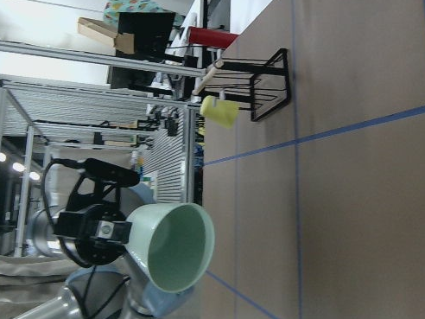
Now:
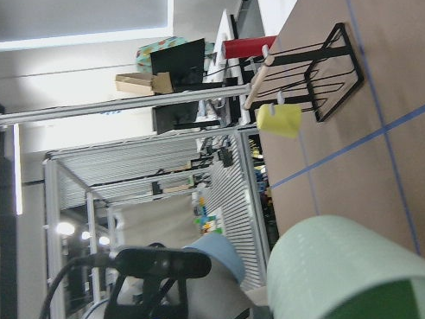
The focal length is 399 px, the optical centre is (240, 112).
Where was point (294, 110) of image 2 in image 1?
[234, 107]
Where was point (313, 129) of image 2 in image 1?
[247, 125]
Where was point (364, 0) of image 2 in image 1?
[306, 37]
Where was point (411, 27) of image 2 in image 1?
[330, 71]
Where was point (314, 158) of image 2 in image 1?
[243, 149]
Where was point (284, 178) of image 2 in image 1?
[216, 160]
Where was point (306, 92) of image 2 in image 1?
[248, 93]
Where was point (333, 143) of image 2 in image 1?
[259, 142]
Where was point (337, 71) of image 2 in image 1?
[274, 85]
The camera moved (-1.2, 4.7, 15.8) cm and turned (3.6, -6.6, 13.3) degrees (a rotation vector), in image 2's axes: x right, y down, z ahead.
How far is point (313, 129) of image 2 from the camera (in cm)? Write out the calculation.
Same point in image 1: (247, 125)
Lens distortion: small
With the camera's turn undone = (247, 125) rotated by (-3.6, 6.6, -13.3) degrees = (299, 143)
Parallax in x = 299 − 313 = -14 px
Pixels from centre = 299 − 240 = 59 px
Depth = (focal length × move right − pixels from centre × move ahead) / parallax = (399 × (-1.2) − 59 × 15.8) / (-14) = (-478.8 − 932.2) / (-14) = -1411 / (-14) = 100.8 cm
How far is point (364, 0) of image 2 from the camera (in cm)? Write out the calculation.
Same point in image 1: (306, 37)
Lens distortion: small
With the camera's turn undone = (306, 37) rotated by (-3.6, 6.6, -13.3) degrees = (336, 42)
Parallax in y = 42 − 0 = 42 px
Pixels from centre = 42 − 112 = -70 px
Depth = (focal length × move down − pixels from centre × move ahead) / parallax = (399 × 4.7 − (-70) × 15.8) / 42 = (1875.3 − (-1106)) / 42 = 2981.3 / 42 = 71.0 cm
